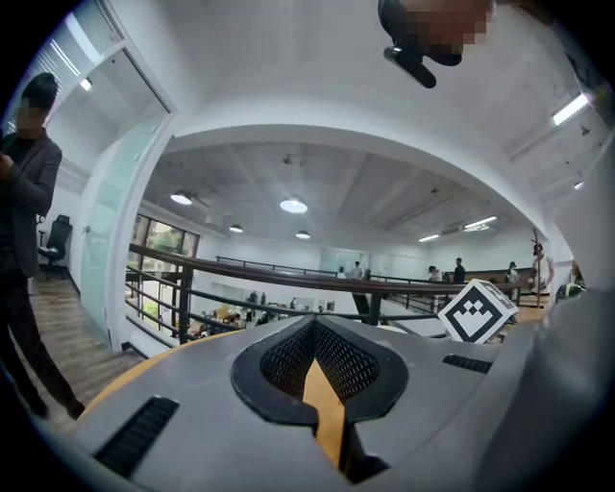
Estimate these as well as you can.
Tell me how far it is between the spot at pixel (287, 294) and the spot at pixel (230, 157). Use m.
5.24 m.

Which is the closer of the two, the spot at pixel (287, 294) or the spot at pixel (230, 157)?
The spot at pixel (230, 157).

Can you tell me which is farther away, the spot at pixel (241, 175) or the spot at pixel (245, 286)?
The spot at pixel (245, 286).

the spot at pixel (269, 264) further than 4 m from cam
Yep.

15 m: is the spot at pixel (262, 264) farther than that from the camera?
Nope.

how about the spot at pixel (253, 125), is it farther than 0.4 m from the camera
Yep.

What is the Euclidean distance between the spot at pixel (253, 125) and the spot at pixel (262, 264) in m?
5.40 m.

